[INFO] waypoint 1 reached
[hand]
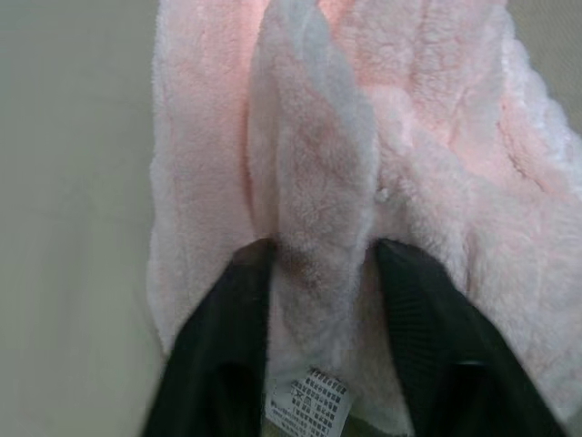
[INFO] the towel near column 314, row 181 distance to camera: 8.5 cm
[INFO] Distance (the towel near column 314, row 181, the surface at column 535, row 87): 6.4 cm
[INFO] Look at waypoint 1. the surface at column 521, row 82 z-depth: 9.2 cm
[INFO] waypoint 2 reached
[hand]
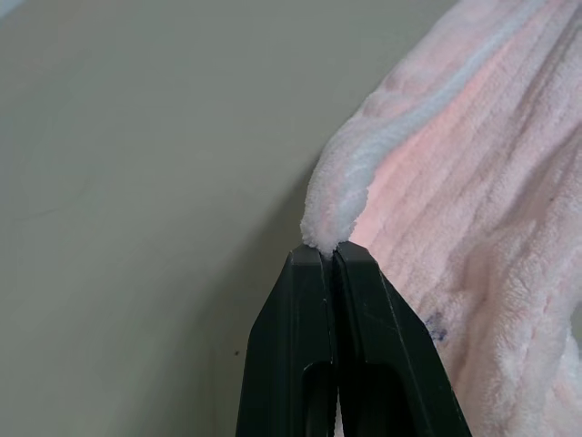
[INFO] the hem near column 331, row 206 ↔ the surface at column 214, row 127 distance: 17.2 cm
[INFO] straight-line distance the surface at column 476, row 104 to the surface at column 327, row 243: 12.1 cm
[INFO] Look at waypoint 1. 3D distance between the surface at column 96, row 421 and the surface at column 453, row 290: 15.3 cm
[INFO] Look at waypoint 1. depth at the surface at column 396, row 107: 8.8 cm
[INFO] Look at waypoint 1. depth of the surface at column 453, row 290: 7.0 cm
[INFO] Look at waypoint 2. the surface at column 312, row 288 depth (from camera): 7.1 cm
